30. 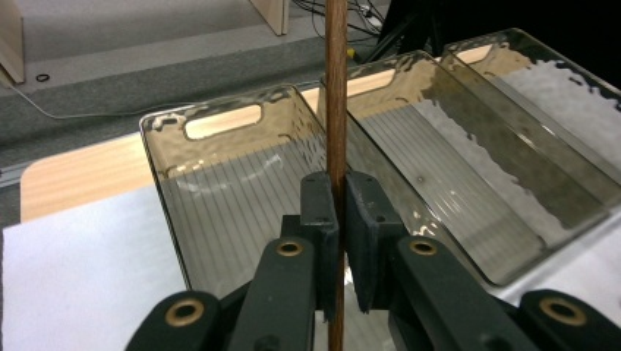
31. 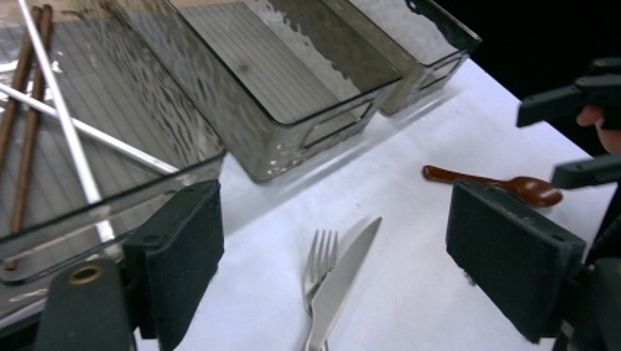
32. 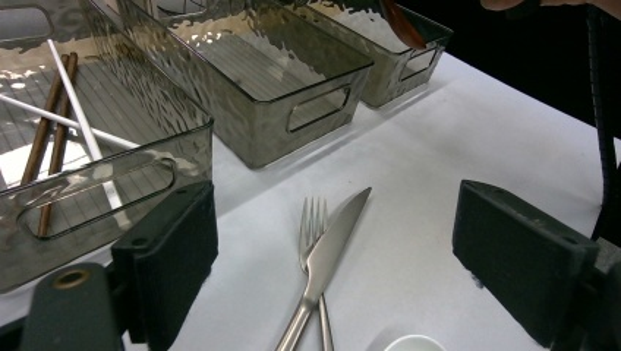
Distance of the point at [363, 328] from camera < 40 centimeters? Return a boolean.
true
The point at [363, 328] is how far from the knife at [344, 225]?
~7.8 centimeters
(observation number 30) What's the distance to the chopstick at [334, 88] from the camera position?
About 8.9 centimeters from the camera.
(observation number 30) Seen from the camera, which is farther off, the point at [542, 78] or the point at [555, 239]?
The point at [542, 78] lies farther out.
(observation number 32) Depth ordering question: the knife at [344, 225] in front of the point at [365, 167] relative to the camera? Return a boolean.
true
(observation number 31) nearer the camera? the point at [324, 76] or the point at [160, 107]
The nearer one is the point at [160, 107].
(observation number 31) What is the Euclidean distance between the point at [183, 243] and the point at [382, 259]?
Around 22.4 centimeters, point to point.
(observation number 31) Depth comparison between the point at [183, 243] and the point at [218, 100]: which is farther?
The point at [218, 100], by depth.
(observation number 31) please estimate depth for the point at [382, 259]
The depth is 26.9 centimeters.
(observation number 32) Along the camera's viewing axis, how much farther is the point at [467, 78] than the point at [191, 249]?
I'd say 44.4 centimeters.
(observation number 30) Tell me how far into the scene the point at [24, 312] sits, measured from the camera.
Depth: 25.2 centimeters.
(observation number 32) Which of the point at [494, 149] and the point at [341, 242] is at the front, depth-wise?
the point at [341, 242]
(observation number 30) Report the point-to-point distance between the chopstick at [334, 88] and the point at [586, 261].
approx 38.9 centimeters
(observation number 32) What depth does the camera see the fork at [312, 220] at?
It's roughly 27.0 centimeters from the lens.
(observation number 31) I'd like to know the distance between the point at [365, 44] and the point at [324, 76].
Around 6.9 centimeters, point to point.
